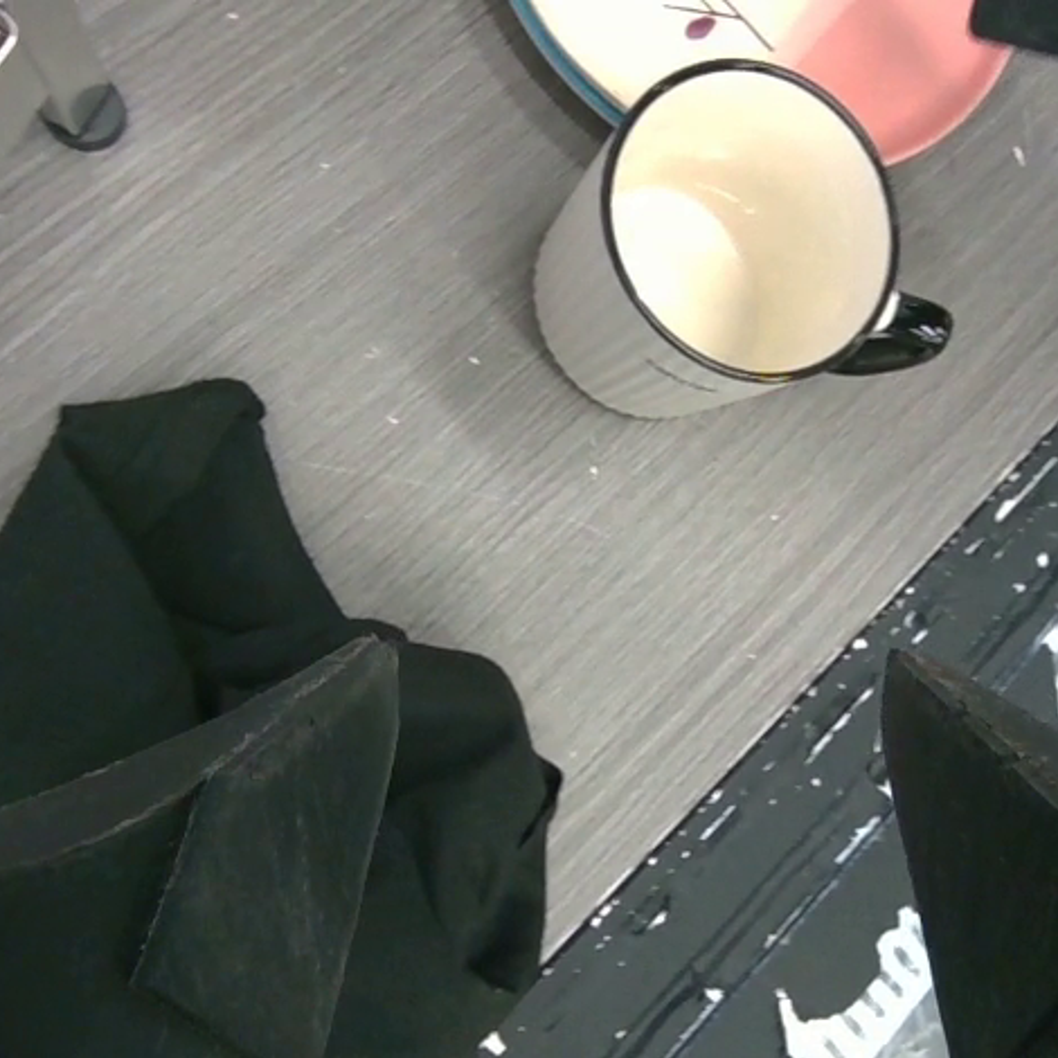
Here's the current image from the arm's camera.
1. I'm about to grab the white mug. How wide is it? Tell me briefly.
I'd estimate 11.0 cm.
2. Of the two, the white mug and the plate, which one is farther back? Tell me briefly.
I'd go with the plate.
3. how far between the white mug near (714, 293) and the plate near (894, 55)
Tell me briefly.
13.0 cm or so.
